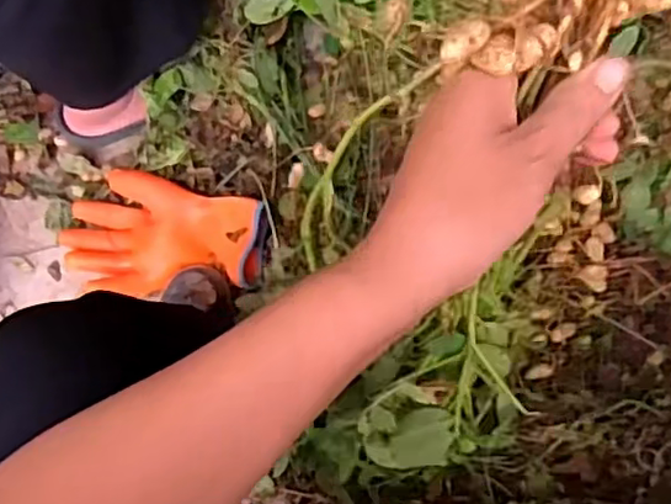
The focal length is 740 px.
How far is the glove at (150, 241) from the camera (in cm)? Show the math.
Edge pixels: (61, 231), (262, 263)
Real size ≈ 23.1 cm
Apparent size = √((262 - 61)² + (263 - 231)²) = 204 px
Depth = focal length × real size / apparent size = 740 × 23.1 / 204 = 83.8 cm
